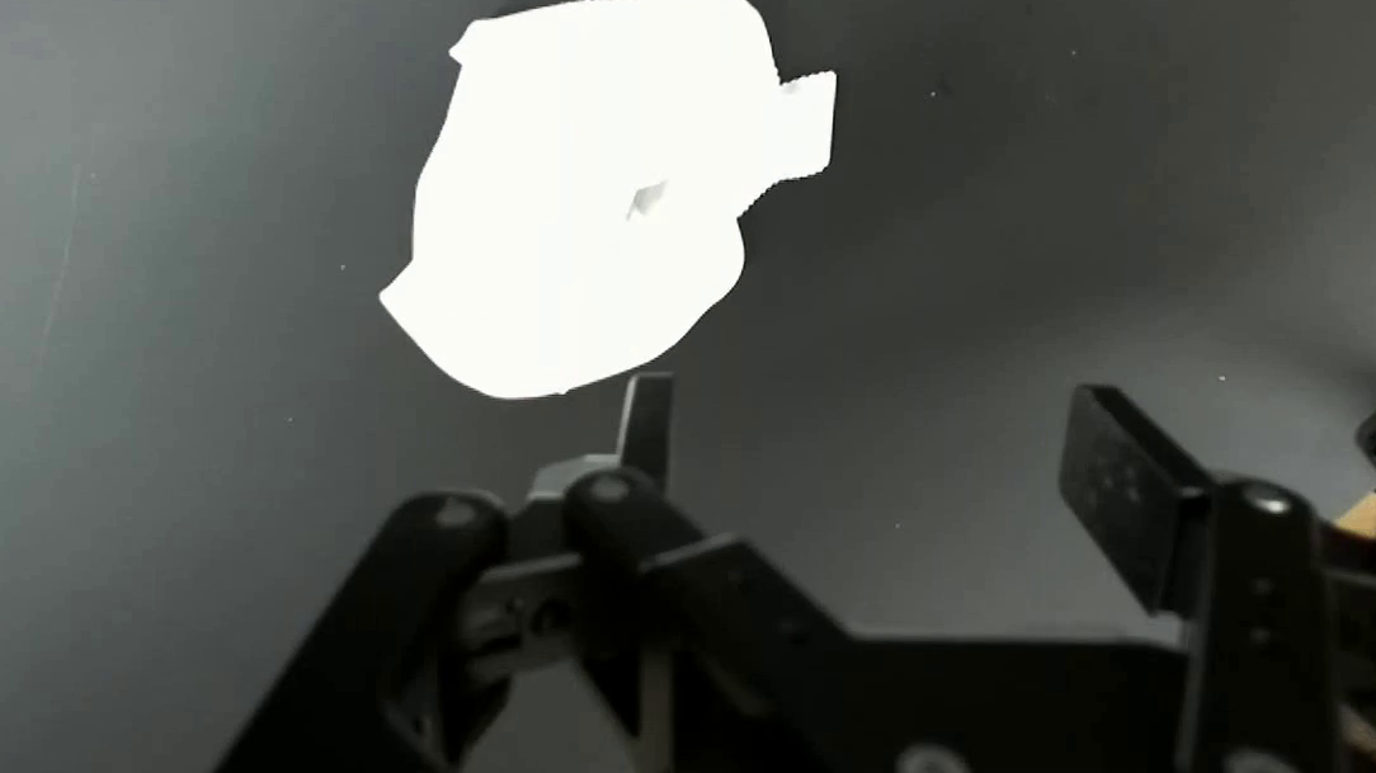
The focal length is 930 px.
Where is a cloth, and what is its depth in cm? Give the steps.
Position in the image: (580, 191)
Endpoints: (457, 77), (730, 288)
Span in the image = √((730 - 457)² + (288 - 77)²) = 345 px
Real span ≈ 13.3 cm
Depth = focal length × real span / span in the image = 930 × 13.3 / 345 = 35.9 cm
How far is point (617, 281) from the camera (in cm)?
37.3
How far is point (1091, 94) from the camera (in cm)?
37.8
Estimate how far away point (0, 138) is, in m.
0.319
